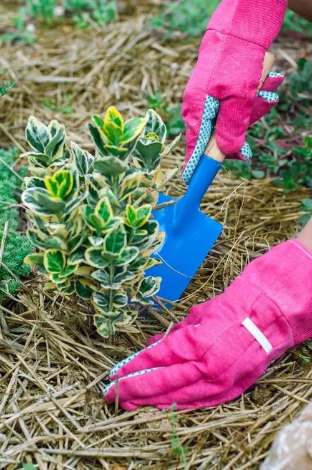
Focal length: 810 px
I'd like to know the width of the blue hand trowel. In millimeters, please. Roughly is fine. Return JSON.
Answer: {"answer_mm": 72}
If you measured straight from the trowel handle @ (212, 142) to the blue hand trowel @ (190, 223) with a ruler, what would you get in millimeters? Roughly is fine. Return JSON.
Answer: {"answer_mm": 88}
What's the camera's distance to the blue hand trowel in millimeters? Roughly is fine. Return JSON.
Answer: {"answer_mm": 858}
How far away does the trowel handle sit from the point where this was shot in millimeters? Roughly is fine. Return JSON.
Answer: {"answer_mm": 837}
